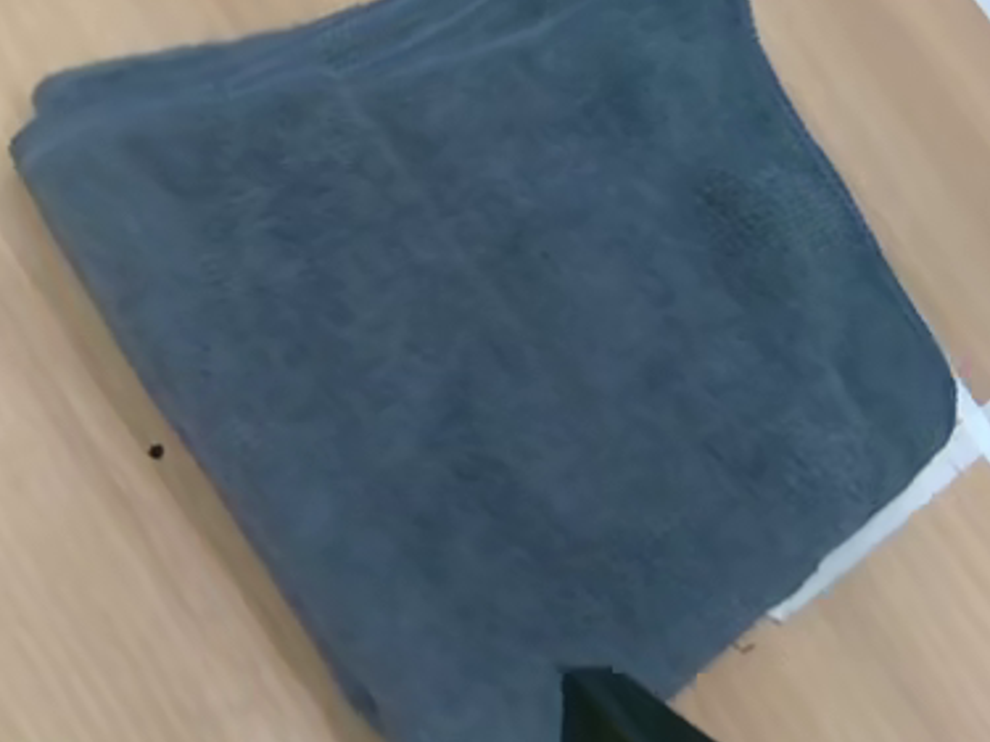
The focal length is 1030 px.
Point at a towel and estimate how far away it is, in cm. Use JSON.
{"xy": [484, 265], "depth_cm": 23.3}
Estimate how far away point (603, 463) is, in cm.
22.6
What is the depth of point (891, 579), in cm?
28.2
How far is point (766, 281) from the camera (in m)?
0.264
